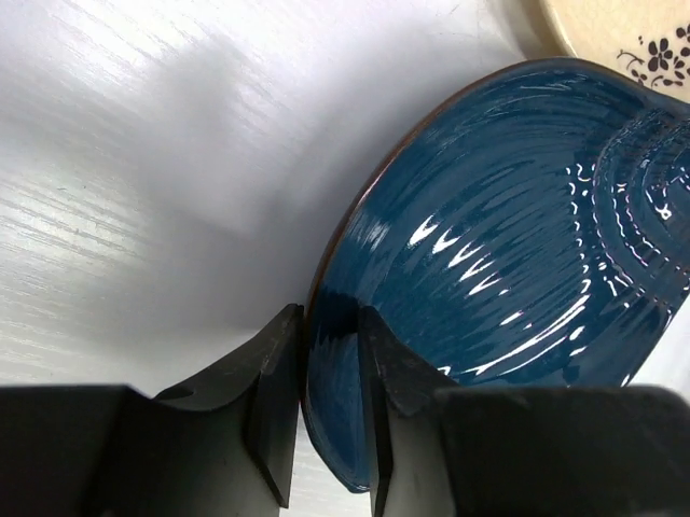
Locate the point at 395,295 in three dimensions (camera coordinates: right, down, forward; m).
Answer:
(0.015, 0.010, 0.132)

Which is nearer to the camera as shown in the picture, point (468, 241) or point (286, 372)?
point (286, 372)

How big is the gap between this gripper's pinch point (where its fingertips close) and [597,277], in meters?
0.11

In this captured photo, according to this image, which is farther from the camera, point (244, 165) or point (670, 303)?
point (670, 303)

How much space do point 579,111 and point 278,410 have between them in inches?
5.05

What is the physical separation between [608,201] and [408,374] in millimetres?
119

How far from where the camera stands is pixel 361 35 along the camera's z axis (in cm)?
12.4

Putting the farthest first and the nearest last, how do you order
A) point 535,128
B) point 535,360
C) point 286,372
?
point 535,360, point 535,128, point 286,372

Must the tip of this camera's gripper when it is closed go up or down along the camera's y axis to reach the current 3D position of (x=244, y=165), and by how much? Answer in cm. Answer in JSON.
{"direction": "up", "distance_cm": 4.6}

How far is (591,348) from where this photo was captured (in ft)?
0.58

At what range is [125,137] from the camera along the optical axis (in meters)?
0.11

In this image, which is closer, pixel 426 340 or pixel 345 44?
pixel 345 44

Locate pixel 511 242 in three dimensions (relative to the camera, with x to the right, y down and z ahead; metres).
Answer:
(0.057, -0.008, 0.146)

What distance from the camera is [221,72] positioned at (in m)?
0.11

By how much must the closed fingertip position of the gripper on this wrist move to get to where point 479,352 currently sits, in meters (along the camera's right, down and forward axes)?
(0.054, 0.016, 0.006)

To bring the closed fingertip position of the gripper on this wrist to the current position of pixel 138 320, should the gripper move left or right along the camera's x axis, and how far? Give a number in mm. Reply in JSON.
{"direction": "left", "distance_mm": 59}

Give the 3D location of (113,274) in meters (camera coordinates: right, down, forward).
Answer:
(-0.069, 0.003, 0.123)

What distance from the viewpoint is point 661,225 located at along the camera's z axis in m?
0.16

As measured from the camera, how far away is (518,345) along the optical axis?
0.534ft

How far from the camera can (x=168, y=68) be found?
110 millimetres

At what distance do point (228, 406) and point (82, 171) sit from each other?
87mm

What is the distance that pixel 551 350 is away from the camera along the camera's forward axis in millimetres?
170

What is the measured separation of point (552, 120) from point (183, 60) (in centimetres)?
11.1

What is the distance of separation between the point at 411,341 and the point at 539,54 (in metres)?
0.11

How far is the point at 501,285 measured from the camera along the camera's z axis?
151 mm

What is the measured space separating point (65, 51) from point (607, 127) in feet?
0.53

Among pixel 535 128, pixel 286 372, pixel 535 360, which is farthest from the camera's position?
pixel 535 360
